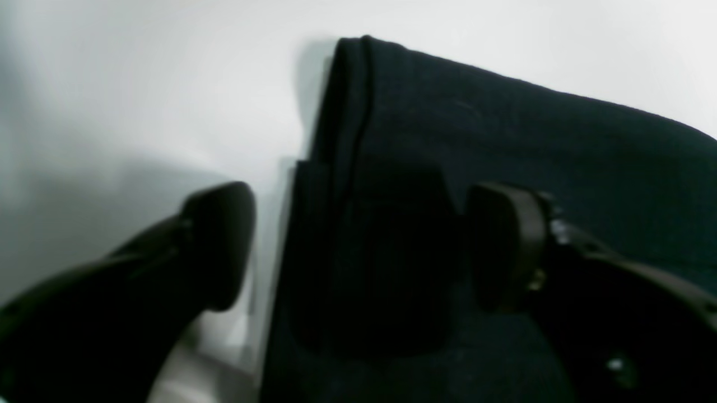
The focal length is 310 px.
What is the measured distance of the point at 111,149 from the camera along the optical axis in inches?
4.44

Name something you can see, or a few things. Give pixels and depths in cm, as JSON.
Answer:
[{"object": "shirt", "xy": [358, 168], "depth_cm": 10.5}]

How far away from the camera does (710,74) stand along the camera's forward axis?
16.0cm

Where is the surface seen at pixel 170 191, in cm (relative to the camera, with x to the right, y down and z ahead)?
(-7.4, -0.5, 11.5)

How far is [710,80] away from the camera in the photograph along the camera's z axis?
0.160m

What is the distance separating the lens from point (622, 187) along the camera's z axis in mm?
128

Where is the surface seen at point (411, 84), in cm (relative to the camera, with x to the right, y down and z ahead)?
(1.8, -4.4, 11.2)

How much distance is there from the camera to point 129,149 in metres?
0.114

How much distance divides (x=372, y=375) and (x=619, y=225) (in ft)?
0.388

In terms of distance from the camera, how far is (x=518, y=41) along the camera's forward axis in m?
0.144

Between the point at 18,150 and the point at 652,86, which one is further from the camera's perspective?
the point at 652,86

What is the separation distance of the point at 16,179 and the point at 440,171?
0.154m

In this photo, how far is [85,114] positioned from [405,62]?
121 mm

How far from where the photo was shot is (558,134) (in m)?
0.124

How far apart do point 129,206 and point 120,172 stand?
0.043 ft

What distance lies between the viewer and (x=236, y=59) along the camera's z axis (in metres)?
0.124
